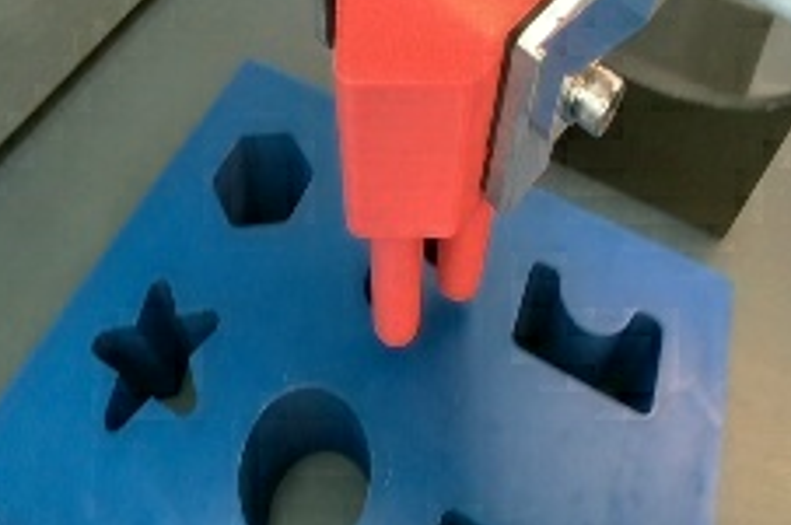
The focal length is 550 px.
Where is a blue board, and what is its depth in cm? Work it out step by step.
Location: (554, 435)
Endpoints: (36, 355), (726, 355)
Size in the image = 726 - 36 = 690 px
Real size: about 24.9 cm
Depth = focal length * real size / size in the image = 550 * 24.9 / 690 = 19.8 cm
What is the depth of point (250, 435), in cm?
18.4
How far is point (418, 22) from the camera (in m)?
0.115
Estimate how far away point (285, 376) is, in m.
0.193
